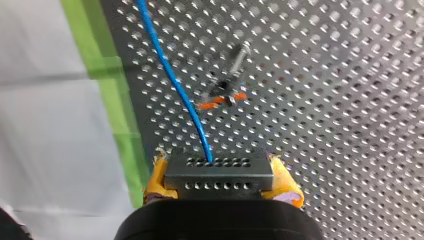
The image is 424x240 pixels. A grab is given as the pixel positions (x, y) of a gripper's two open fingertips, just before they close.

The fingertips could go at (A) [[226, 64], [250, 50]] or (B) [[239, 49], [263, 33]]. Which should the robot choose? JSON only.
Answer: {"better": "A", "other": "finger_hits_object"}

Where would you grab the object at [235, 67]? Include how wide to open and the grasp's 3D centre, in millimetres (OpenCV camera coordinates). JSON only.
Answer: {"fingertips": [[228, 52], [249, 65]], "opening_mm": 28, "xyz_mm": [29, -77, 334]}

